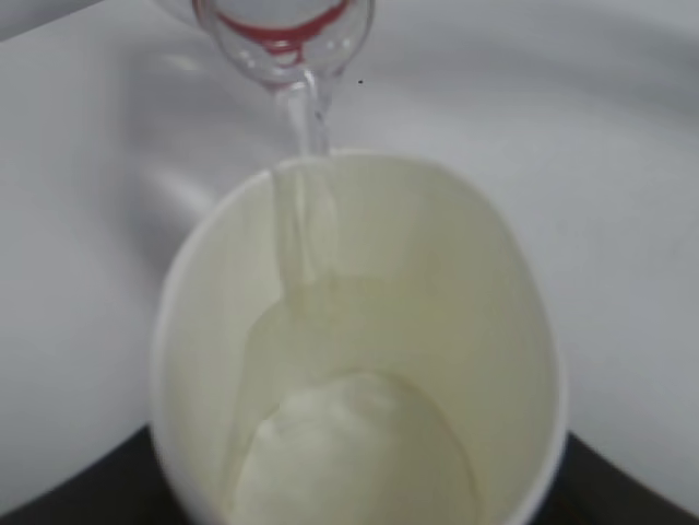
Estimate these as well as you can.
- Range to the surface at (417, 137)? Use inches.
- 11.3 inches.
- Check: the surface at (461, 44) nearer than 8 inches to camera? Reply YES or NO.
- NO.
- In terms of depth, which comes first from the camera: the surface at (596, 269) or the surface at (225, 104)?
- The surface at (596, 269).
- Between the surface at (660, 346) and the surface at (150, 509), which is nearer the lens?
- The surface at (150, 509).
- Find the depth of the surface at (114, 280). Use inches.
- 8.7 inches.
